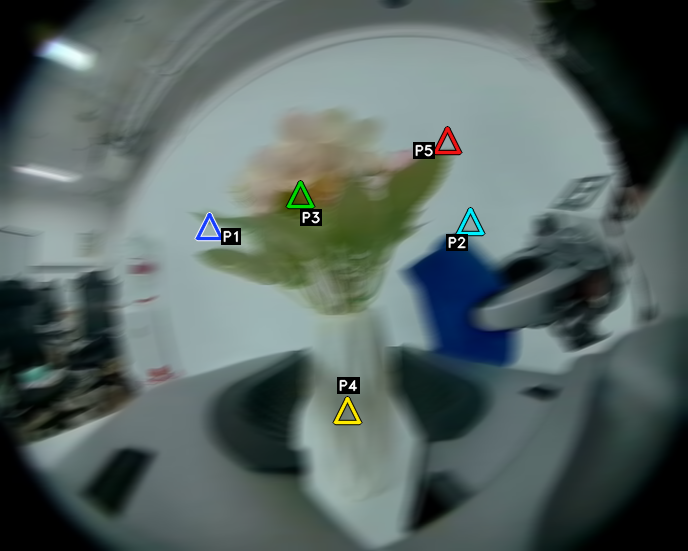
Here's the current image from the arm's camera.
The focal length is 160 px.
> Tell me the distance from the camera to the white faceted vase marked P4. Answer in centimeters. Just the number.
8.1
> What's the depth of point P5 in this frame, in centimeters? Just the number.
32.1
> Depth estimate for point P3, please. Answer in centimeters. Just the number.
7.9
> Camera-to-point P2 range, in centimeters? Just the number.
31.8
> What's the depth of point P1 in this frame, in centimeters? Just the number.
52.9
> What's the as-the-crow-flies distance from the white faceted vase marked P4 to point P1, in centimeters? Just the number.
76.1
